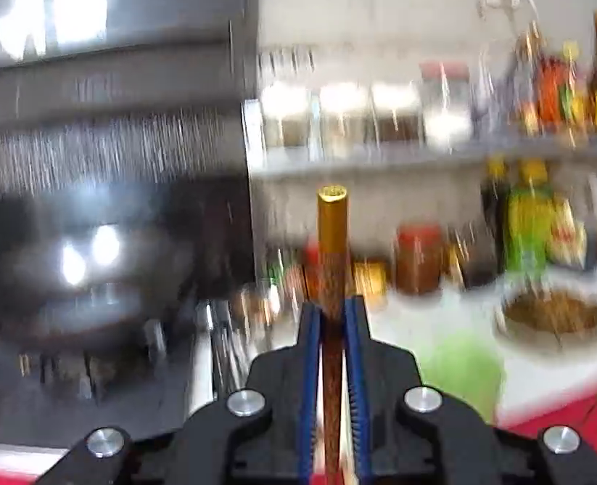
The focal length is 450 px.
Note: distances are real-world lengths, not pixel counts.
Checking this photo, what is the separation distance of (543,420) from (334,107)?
54.5 centimetres

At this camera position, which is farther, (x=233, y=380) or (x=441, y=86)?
(x=441, y=86)

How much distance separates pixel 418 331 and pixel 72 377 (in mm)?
553

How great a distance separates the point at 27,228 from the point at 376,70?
73.3 cm

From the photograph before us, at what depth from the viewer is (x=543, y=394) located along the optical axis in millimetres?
512

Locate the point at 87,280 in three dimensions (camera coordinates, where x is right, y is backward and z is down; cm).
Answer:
(-36.3, -71.0, 7.0)

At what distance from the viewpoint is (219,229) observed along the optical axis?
815 millimetres

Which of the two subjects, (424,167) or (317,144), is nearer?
(317,144)

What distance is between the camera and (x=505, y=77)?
2.306ft

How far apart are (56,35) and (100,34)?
8.4cm

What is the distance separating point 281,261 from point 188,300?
209mm

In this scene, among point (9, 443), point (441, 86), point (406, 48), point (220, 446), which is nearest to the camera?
point (220, 446)

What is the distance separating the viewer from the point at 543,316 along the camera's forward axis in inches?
25.41

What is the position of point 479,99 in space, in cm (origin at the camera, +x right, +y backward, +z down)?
(32.2, -72.3, -25.3)

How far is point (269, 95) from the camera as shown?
66.5 centimetres

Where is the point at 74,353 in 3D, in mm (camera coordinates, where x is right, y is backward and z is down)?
(-291, -518, 148)

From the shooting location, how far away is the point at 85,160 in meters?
0.74

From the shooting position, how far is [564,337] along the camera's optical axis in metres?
0.59

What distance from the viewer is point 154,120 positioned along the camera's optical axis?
0.74m

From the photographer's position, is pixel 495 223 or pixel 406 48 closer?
pixel 406 48

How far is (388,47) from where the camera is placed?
0.76 meters

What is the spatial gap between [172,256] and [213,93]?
276 millimetres

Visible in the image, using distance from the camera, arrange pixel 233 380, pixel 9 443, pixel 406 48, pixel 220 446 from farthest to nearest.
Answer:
1. pixel 406 48
2. pixel 233 380
3. pixel 9 443
4. pixel 220 446
